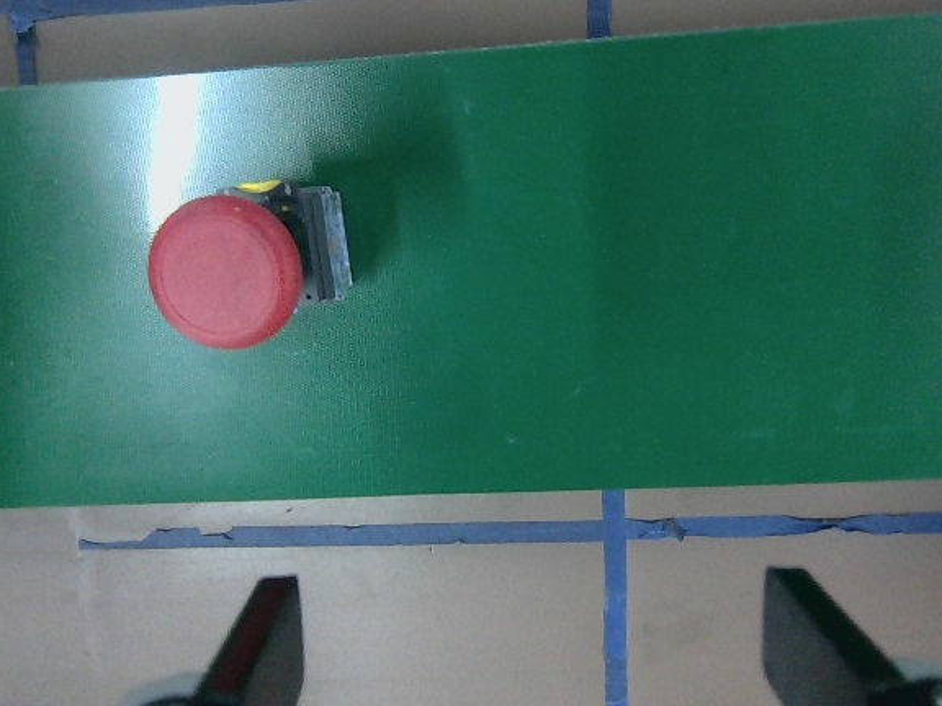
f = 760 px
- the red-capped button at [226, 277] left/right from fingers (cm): left 7.5
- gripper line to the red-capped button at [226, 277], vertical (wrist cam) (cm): up 6.5
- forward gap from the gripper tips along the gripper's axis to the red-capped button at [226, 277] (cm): 4.0
